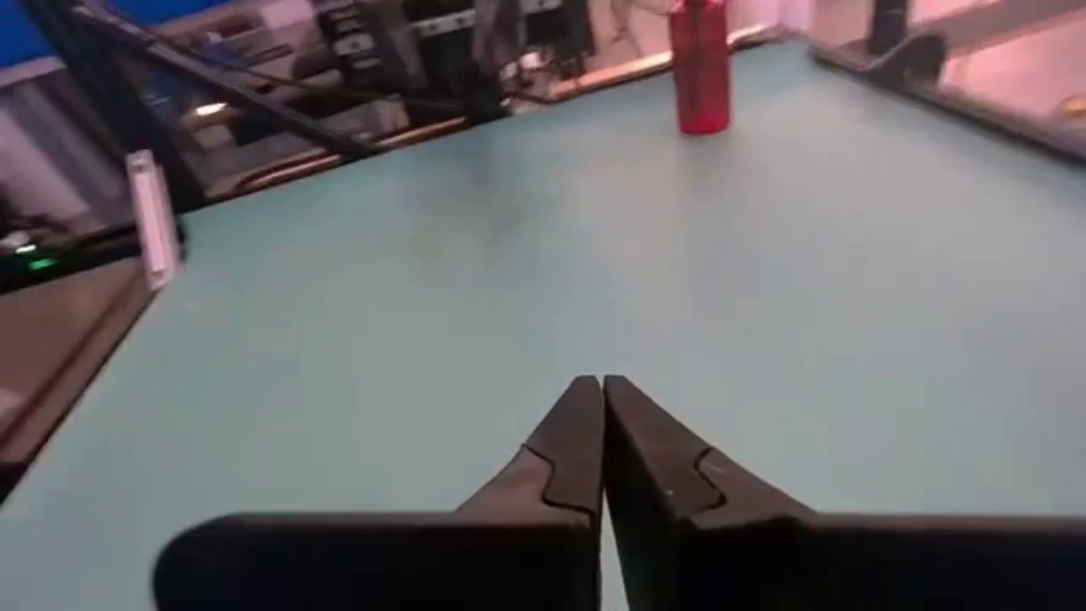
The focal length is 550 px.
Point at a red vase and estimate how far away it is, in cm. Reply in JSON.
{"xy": [699, 51], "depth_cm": 49.9}
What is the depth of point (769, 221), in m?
0.396
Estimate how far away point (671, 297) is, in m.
0.356
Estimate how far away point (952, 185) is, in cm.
37.7
